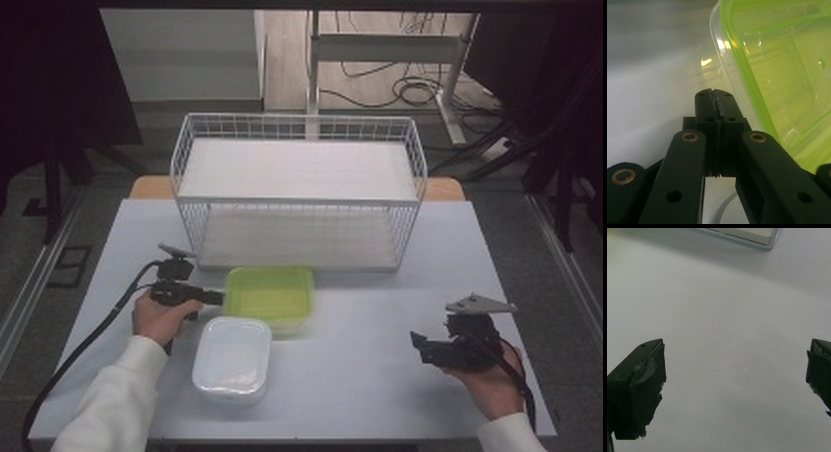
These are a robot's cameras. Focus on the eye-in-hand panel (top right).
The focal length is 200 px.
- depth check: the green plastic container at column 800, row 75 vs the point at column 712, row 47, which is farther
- That's the green plastic container at column 800, row 75.
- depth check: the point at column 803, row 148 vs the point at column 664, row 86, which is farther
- That's the point at column 803, row 148.
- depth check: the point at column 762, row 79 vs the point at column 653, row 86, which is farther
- That's the point at column 762, row 79.
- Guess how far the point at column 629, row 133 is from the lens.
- Roughly 0.105 m.
